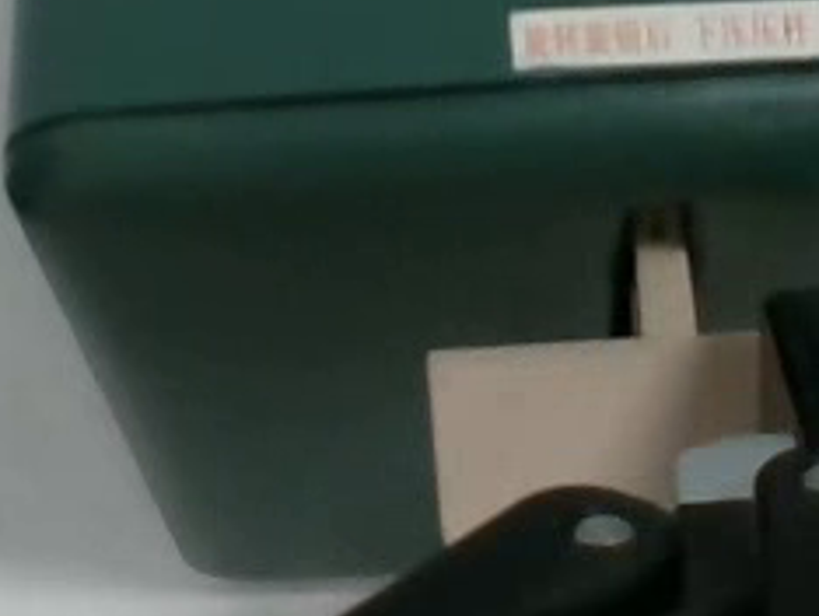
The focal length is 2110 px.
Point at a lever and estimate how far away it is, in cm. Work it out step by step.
Location: (551, 432)
Edge pixels: (439, 498), (708, 334)
Size in pixels = √((708 - 439)² + (498 - 334)²) = 315 px
True size ≈ 3.0 cm
Depth = focal length × true size / size in pixels = 2110 × 3.0 / 315 = 20.1 cm
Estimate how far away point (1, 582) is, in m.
0.334
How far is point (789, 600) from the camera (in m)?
0.128
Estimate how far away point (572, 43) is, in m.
0.191
